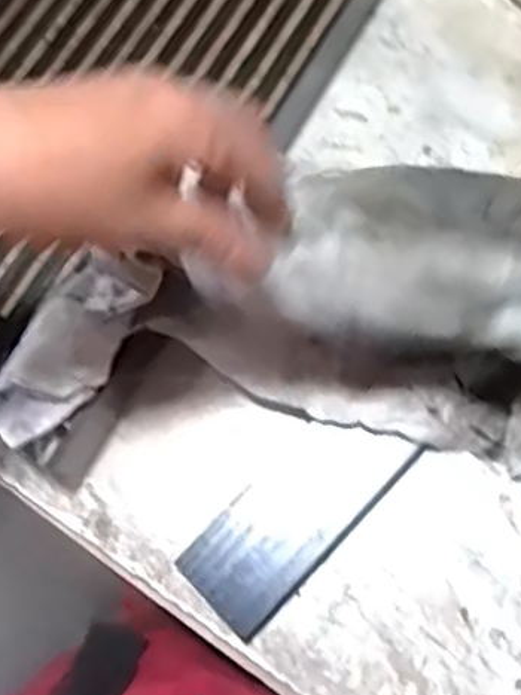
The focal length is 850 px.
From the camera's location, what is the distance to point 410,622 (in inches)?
17.45

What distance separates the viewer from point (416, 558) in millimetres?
448

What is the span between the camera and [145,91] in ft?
0.925

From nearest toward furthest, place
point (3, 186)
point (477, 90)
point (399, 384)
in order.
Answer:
point (3, 186) < point (399, 384) < point (477, 90)

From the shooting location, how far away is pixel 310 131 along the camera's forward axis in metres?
0.510

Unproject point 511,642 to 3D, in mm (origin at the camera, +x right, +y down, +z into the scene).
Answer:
(123, 143, 436)

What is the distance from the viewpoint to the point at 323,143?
51.2 cm

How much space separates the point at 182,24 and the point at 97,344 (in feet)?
0.661

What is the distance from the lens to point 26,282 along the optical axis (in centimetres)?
44.9

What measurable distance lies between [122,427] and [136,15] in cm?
24.0

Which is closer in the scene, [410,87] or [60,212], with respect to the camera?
[60,212]

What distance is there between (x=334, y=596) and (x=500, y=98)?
304 millimetres

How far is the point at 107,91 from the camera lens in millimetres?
275

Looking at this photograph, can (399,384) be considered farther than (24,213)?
Yes

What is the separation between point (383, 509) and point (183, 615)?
0.379 feet

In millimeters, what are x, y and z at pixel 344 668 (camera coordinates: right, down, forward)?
(42, 156, 440)

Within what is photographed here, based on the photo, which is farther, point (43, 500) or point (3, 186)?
point (43, 500)

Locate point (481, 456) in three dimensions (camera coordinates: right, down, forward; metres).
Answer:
(0.116, 0.056, 0.455)

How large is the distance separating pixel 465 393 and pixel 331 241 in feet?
0.468

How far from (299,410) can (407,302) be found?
11.6cm

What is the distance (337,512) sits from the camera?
0.450 metres

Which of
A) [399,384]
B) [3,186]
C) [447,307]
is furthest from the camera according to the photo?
[399,384]

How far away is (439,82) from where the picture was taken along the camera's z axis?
0.512 m
